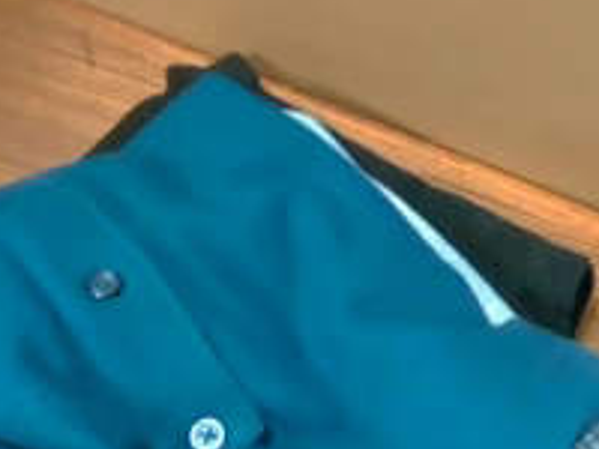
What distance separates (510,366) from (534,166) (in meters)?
0.173

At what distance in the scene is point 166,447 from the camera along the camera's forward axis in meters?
0.314

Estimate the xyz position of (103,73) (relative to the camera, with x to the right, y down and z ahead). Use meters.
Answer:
(-0.100, -0.078, 0.532)

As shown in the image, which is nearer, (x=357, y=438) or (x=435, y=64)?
(x=357, y=438)

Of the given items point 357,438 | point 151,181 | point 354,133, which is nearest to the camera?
point 357,438

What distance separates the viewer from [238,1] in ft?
1.589

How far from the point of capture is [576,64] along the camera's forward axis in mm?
404

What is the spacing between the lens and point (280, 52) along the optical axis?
0.505 meters

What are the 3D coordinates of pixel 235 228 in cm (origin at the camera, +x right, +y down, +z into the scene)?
(-2.4, 0.2, 38.4)

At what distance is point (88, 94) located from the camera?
525mm

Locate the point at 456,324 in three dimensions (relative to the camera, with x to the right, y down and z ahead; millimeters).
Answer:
(57, 36, 348)

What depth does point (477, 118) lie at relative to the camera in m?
0.471

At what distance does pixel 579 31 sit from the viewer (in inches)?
15.18

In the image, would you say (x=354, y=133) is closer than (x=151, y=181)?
No

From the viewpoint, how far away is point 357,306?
0.354 m

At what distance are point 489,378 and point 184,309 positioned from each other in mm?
108

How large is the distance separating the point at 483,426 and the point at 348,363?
0.053 meters

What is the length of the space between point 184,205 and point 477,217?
5.85 inches

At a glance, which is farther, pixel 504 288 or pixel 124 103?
pixel 124 103

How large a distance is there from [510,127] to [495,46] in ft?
0.177

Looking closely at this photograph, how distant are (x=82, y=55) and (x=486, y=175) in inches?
8.70

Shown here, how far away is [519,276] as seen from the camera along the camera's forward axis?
0.432m

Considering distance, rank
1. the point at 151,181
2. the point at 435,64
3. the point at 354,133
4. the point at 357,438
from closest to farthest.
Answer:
the point at 357,438
the point at 151,181
the point at 435,64
the point at 354,133
